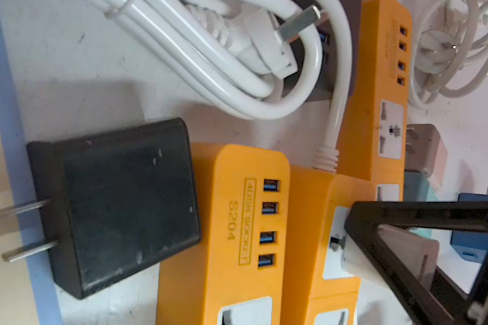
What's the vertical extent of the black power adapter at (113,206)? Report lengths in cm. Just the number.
2.5
